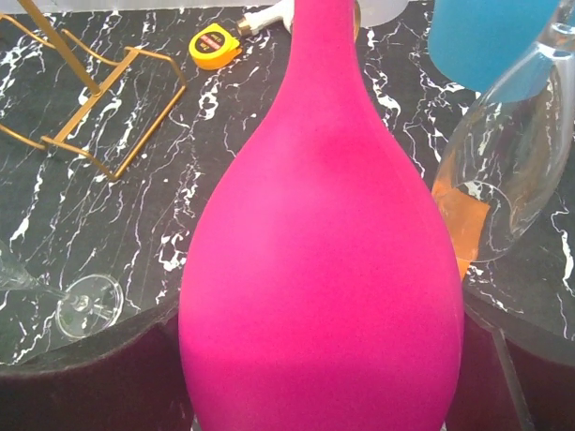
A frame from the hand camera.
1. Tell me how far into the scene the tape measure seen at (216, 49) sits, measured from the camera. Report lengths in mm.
515
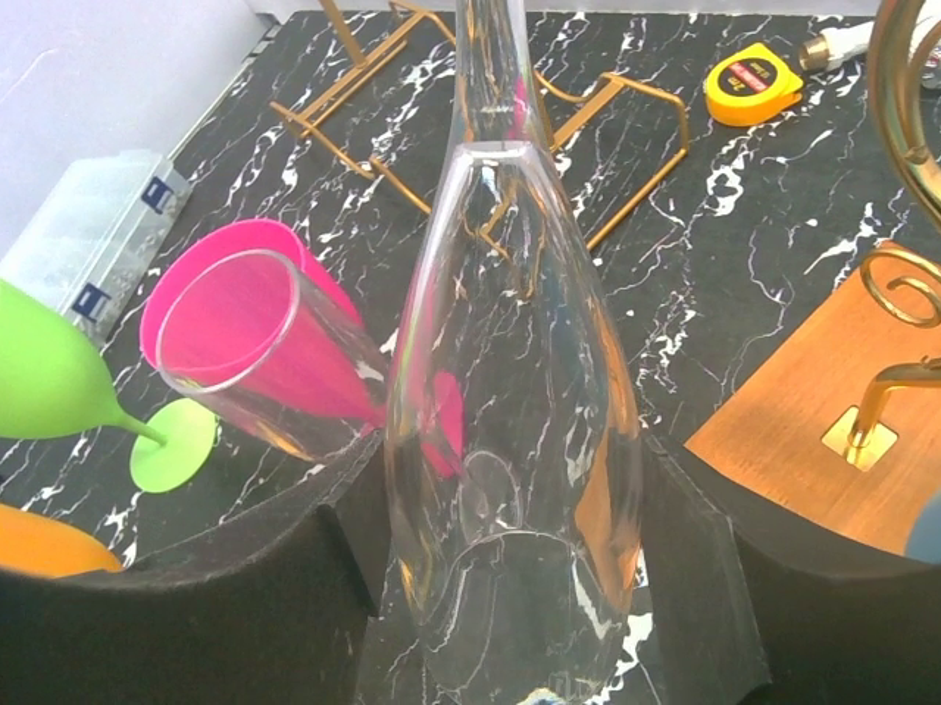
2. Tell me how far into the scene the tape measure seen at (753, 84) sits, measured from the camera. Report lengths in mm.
439
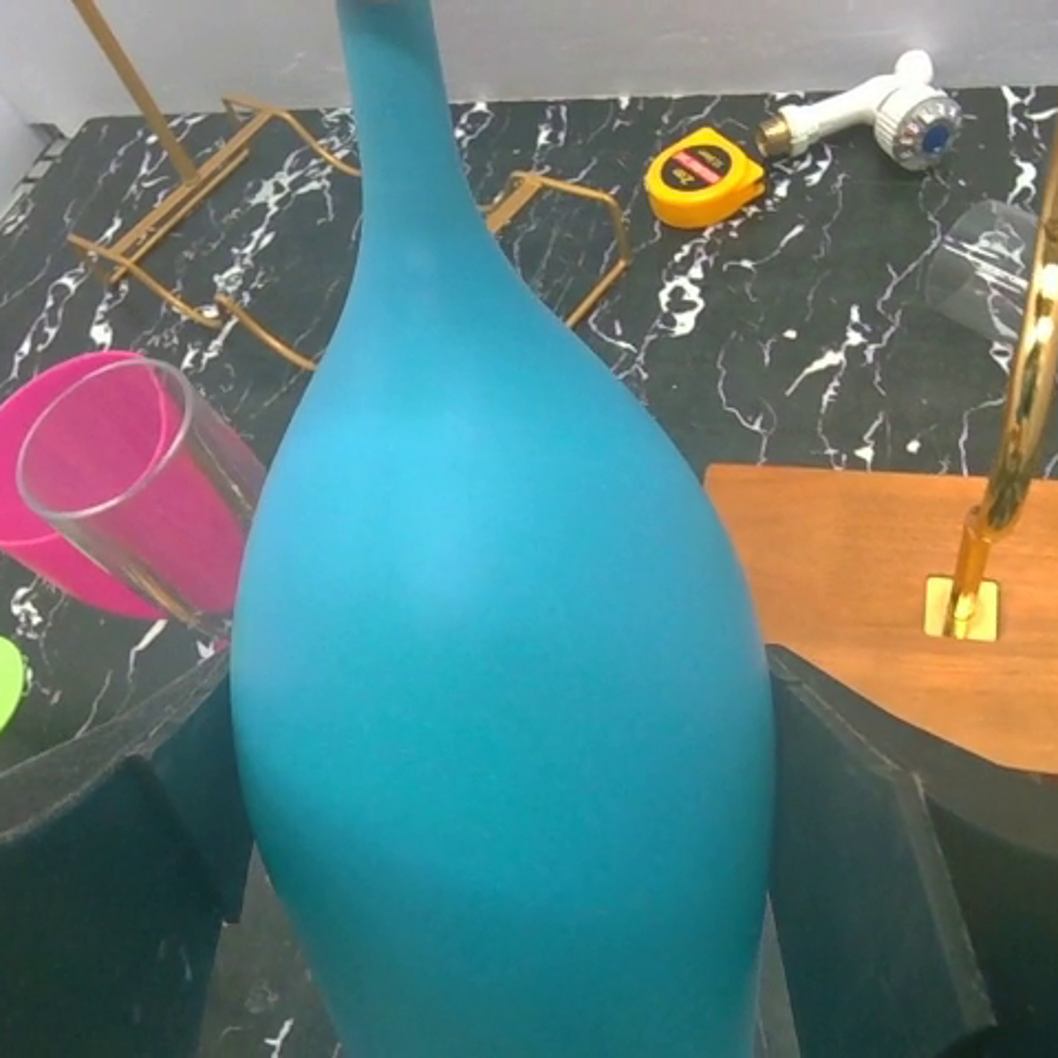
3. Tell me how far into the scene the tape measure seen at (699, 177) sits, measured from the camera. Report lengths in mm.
535
